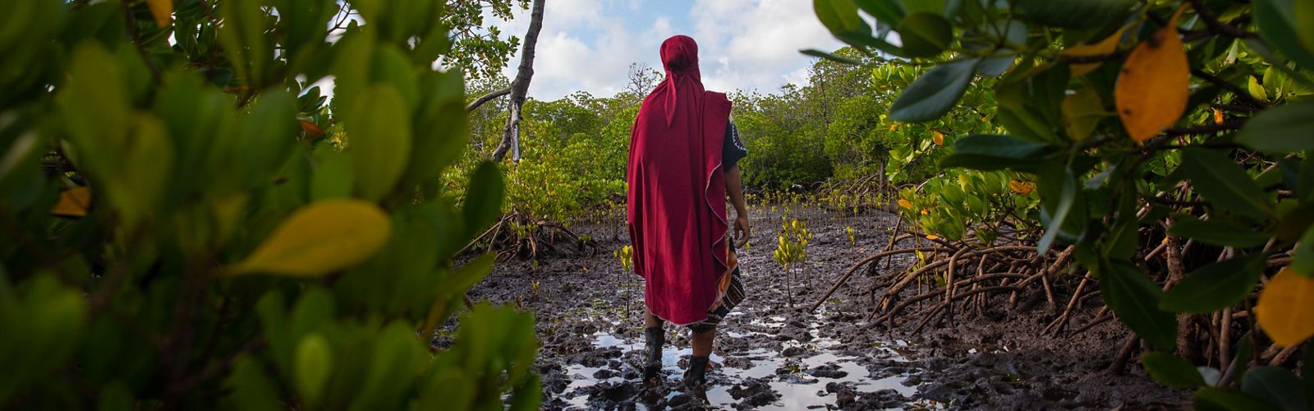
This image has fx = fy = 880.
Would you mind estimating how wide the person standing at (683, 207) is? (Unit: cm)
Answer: My estimate is 56.7 centimeters.
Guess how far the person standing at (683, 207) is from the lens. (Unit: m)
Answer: About 4.113 meters from the camera.
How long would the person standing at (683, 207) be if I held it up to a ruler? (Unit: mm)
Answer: 1630 millimeters or so.
